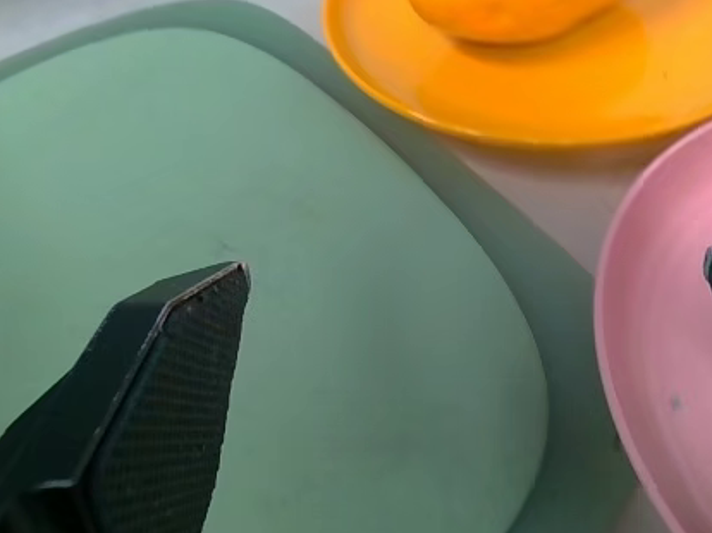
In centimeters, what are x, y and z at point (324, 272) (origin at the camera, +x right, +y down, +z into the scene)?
(-1.0, 0.2, 23.2)

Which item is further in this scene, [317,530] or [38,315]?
[38,315]

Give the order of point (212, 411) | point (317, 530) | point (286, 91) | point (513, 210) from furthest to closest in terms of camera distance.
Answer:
1. point (286, 91)
2. point (513, 210)
3. point (317, 530)
4. point (212, 411)

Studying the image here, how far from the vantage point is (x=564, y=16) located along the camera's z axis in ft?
0.840

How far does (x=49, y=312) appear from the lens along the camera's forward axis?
241 mm

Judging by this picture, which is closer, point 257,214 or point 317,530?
point 317,530

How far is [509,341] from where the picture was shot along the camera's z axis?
0.204m

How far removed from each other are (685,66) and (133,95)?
23.6cm

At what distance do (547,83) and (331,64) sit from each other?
3.77 inches

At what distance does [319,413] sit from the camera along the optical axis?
20.1cm

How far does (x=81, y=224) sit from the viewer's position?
0.873 feet

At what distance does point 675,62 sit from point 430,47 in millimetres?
101

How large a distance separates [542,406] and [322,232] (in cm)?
9.9

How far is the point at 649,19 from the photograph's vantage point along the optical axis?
27.5 centimetres

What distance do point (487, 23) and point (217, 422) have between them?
0.693 ft

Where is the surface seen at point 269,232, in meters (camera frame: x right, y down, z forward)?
(-0.031, -0.012, 0.248)

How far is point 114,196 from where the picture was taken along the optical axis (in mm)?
273

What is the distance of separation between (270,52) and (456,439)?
20.8cm

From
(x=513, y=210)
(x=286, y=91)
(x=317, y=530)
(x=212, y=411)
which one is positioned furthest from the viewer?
(x=286, y=91)

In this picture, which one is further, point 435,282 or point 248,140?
point 248,140

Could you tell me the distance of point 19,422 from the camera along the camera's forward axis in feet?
0.218

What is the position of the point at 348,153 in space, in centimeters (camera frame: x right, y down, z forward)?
(-0.3, -4.4, 26.5)

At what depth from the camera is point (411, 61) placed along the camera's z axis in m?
0.284
